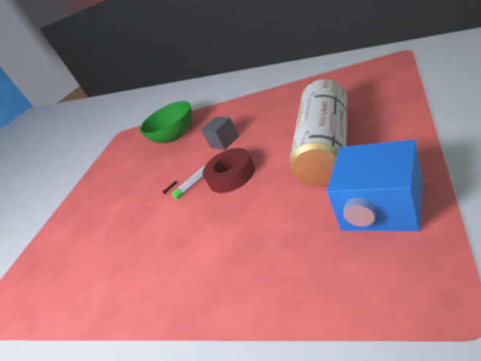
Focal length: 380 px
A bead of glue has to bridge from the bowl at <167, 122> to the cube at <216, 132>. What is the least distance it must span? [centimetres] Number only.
6
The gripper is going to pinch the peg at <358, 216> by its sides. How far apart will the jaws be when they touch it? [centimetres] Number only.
2
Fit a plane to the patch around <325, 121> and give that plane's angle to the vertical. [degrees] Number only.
62
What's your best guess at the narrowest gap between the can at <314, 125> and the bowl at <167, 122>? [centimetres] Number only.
19
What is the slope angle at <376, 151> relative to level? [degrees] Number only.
0
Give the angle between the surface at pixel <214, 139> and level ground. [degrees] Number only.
90
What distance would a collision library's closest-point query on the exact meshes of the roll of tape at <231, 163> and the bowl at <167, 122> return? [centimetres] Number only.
12
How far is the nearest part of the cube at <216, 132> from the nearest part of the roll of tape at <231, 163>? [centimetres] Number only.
4
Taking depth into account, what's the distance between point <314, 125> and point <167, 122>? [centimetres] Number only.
33
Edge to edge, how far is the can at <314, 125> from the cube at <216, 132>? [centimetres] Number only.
10
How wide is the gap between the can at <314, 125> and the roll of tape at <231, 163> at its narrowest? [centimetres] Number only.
6
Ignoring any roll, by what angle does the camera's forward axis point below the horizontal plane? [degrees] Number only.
33
